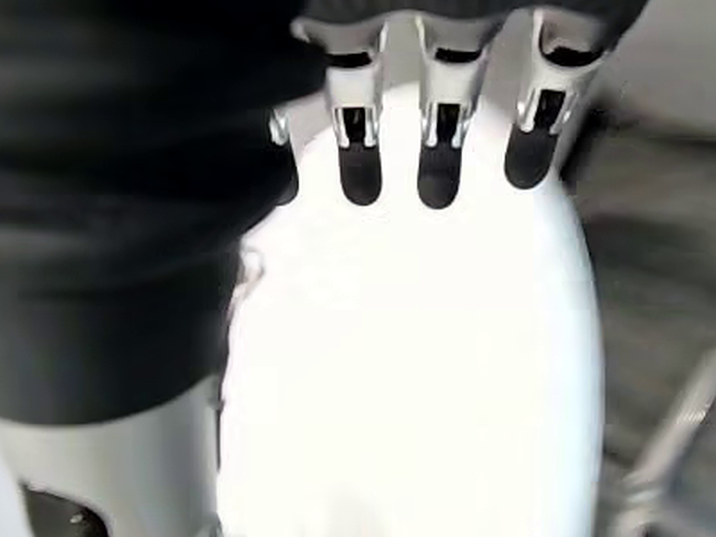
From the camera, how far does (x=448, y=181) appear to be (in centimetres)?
17.1

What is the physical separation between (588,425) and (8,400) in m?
0.192

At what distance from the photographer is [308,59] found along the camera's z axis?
0.066m

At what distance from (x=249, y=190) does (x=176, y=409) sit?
0.102ft

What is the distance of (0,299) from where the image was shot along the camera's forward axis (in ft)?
0.196

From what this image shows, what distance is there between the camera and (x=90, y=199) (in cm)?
5.7

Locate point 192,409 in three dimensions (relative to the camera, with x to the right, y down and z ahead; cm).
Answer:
(-2.3, 2.0, 7.6)

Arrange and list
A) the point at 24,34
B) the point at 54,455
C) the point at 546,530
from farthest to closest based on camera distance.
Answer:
the point at 546,530
the point at 54,455
the point at 24,34

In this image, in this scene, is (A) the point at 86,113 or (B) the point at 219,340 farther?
(B) the point at 219,340

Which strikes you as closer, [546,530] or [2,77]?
[2,77]

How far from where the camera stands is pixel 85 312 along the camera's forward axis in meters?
0.059

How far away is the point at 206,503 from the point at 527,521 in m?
0.159

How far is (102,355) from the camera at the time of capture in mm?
62

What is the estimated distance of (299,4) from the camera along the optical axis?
2.44 inches

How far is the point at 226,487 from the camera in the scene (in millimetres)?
382

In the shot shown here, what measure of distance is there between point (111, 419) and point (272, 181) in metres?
0.036

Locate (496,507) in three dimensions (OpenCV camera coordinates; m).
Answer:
(0.054, 0.094, 0.218)

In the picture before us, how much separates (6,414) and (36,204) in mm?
31

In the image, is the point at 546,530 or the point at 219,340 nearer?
the point at 219,340

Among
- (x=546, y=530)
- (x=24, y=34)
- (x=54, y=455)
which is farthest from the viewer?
(x=546, y=530)

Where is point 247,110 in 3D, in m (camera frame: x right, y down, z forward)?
(-0.012, -0.017, 0.062)

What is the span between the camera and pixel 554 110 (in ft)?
0.489
